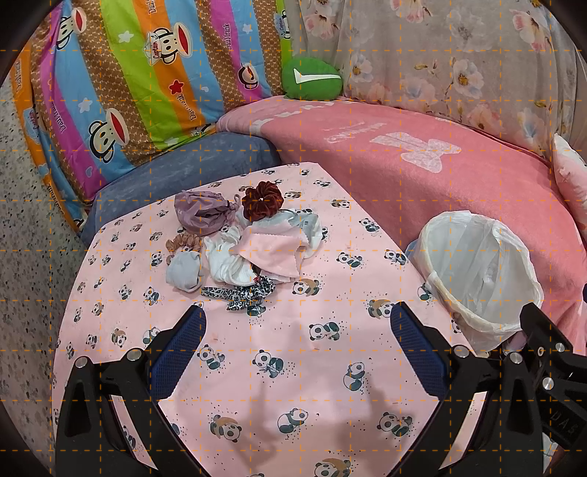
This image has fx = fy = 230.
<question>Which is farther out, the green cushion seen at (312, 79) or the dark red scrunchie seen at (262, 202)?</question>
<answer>the green cushion</answer>
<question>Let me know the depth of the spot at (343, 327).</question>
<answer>24.5 cm</answer>
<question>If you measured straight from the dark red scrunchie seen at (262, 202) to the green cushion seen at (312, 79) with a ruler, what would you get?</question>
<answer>109.2 cm</answer>
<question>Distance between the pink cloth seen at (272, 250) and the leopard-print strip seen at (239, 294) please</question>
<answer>6.7 cm</answer>
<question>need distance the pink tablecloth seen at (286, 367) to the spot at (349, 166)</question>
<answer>48.1 cm</answer>
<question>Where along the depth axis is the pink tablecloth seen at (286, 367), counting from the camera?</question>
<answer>21.5 cm</answer>
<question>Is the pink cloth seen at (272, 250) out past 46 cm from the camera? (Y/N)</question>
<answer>N</answer>
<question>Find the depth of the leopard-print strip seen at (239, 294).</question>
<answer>26.1 cm</answer>
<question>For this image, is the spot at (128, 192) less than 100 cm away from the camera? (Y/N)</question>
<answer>Y</answer>
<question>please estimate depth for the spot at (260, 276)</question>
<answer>26.5 cm</answer>
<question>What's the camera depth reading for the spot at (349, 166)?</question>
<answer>54.2 cm</answer>
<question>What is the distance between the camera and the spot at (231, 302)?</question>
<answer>26.7 cm</answer>
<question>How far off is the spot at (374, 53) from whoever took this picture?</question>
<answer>77.9 cm</answer>
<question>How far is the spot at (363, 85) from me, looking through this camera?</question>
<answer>97.0 cm</answer>
